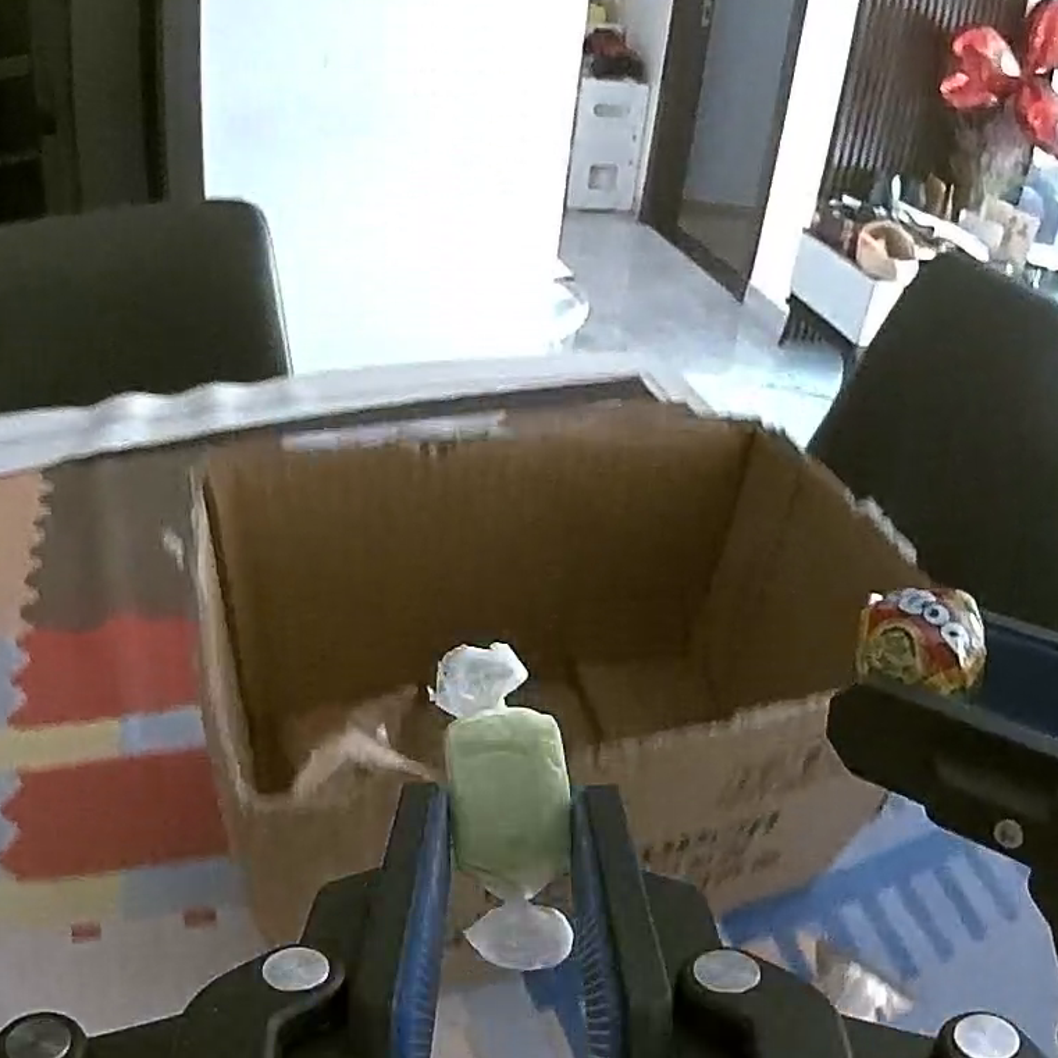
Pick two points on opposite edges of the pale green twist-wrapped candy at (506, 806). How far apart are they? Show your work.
True size ~ 1.7 cm
Opposite edges: (453, 814), (568, 798)
Size in pixels = sqrt((568 - 453)**2 + (814 - 798)**2) = 116 px
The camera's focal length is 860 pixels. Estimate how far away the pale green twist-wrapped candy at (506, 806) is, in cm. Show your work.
Depth = focal length * true size / size in pixels = 860 * 1.7 / 116 = 12.6 cm
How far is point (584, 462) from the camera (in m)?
0.33
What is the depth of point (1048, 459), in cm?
67.0
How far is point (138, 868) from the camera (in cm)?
32.8
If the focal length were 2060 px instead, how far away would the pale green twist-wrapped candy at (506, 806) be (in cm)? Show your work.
Depth = focal length * true size / size in pixels = 2060 * 1.7 / 116 = 30.2 cm
